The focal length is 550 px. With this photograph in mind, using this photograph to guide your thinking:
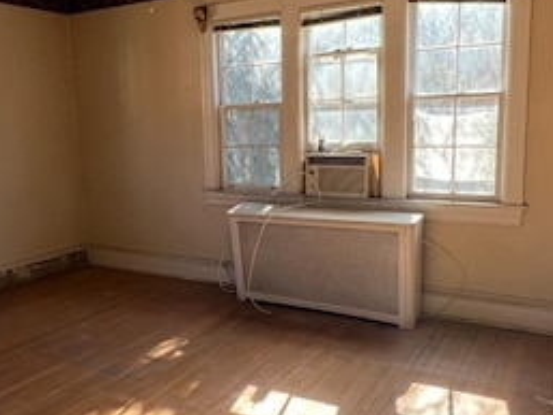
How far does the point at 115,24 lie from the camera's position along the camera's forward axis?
469 cm

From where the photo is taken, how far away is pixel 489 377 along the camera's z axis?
287 cm

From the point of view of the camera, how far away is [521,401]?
2.64m

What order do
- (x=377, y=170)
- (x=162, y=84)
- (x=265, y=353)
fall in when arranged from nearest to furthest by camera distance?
(x=265, y=353), (x=377, y=170), (x=162, y=84)

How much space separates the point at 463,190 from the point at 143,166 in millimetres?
2706

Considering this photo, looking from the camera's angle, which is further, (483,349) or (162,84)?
(162,84)

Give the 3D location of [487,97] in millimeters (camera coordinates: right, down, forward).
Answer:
(1294, -677, 3428)

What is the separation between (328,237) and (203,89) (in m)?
1.63

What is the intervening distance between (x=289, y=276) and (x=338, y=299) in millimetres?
396

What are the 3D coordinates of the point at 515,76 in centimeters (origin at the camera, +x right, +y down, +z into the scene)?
(140, -77, 328)

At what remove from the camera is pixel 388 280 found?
3496 millimetres

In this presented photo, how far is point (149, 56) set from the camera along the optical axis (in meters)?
4.57

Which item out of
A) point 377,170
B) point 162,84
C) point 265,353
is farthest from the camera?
point 162,84

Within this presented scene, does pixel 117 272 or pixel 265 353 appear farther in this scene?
pixel 117 272

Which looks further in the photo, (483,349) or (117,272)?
(117,272)

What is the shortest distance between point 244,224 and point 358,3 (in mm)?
1717

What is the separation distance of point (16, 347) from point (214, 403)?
1.48m

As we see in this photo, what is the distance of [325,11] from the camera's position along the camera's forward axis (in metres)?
3.82

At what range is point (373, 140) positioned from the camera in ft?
12.5

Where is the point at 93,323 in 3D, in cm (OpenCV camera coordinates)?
(-127, 80, 371)

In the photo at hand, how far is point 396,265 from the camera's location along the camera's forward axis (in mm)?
3443

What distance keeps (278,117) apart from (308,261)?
1.13 meters

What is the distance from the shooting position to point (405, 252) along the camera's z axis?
3385 millimetres
